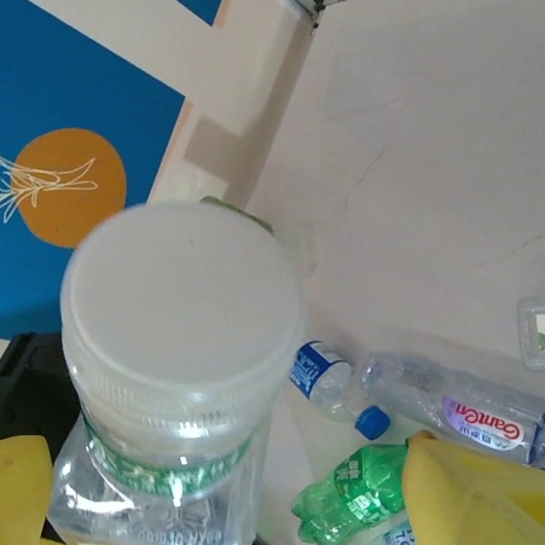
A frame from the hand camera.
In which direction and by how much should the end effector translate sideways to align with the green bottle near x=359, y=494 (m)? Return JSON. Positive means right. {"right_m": 0.118}
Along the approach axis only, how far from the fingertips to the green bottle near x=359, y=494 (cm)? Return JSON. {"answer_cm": 22.3}
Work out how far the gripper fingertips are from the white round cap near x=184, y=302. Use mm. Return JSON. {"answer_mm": 38}
